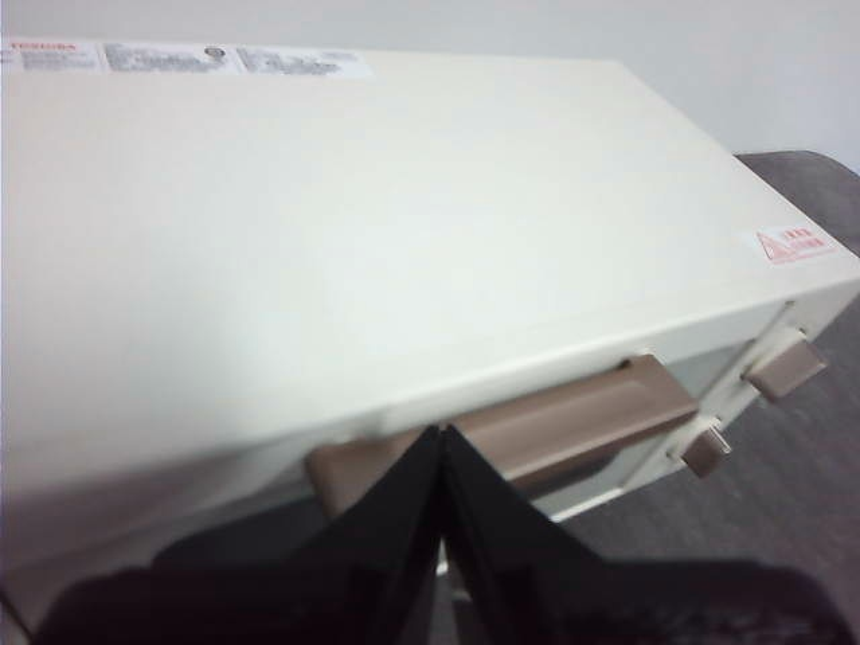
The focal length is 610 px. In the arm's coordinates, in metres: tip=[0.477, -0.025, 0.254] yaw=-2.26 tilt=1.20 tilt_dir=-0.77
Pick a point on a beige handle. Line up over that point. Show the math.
Beige handle: pixel (539, 436)
Going straight down, the gripper lands at: (420, 537)
Offset right in the picture ≈ 0.038 m
Offset up in the picture ≈ 0.045 m
Picture right, in the arm's axes = (cos(yaw), sin(yaw)) = (cos(-2.26), sin(-2.26)) = (-0.636, -0.772)
Picture up, in the arm's axes = (-sin(yaw), cos(yaw)) = (0.772, -0.636)
Move = offset right × picture right + offset up × picture up = 0.038 × (-0.636, -0.772) + 0.045 × (0.772, -0.636) = (0.011, -0.058) m
Goal = tip + move = (0.477, -0.025) + (0.011, -0.058) = (0.488, -0.083) m
Distance to move = √(0.011² + (-0.058)²) = 0.059 m
Lined up before the move (within 0.02 m)? 0.059 ≥ 0.02, so no
